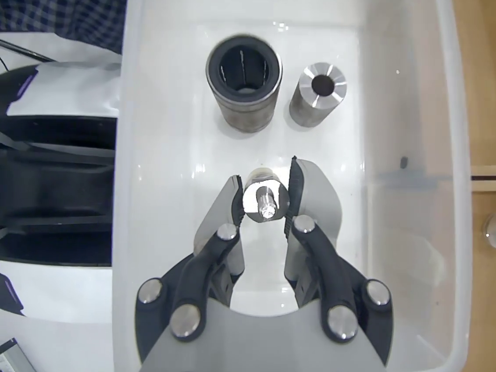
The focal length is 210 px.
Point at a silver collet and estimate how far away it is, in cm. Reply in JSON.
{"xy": [319, 97], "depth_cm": 16.1}
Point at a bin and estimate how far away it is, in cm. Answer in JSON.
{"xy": [451, 172], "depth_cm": 11.7}
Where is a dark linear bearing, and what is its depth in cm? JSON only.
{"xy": [244, 84], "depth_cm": 19.2}
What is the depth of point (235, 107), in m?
0.143
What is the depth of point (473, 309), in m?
0.209
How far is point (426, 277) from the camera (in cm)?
13.6
